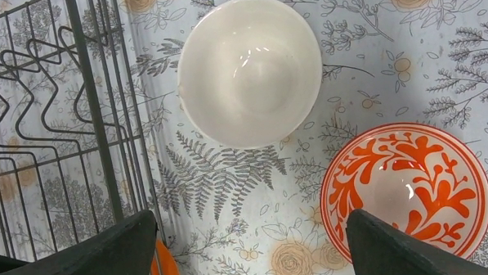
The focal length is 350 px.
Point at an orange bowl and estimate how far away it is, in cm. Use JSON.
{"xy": [168, 267], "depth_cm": 33.7}
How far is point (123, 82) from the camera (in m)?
0.38
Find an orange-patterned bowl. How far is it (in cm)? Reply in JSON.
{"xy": [406, 173], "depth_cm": 29.1}
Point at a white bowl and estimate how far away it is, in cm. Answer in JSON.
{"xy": [250, 59], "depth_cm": 33.4}
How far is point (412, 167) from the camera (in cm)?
28.7
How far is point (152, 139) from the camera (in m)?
0.37
